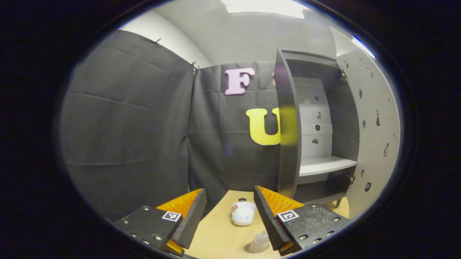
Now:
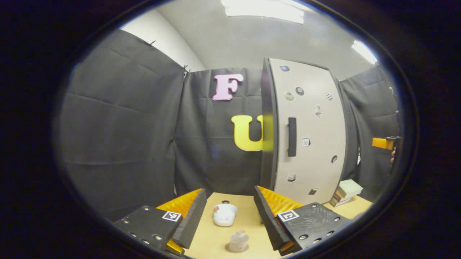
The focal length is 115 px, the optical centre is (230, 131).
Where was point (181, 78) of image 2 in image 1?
[191, 74]
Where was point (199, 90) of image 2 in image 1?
[210, 86]
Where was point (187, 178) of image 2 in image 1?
[202, 176]
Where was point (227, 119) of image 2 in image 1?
[241, 113]
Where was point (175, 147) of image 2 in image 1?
[188, 144]
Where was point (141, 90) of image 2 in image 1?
[150, 87]
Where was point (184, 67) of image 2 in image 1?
[192, 63]
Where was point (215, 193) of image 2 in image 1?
[230, 191]
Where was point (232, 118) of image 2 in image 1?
[247, 112]
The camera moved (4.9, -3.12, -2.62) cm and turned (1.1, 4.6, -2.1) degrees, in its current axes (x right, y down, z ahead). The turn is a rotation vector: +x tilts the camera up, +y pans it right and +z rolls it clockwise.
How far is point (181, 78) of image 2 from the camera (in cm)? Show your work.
In image 1: (191, 74)
Lens distortion: too large to triangulate
Depth: about 109.0 cm
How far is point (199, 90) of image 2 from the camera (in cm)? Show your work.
In image 1: (210, 86)
Lens distortion: too large to triangulate
Depth: about 104.5 cm
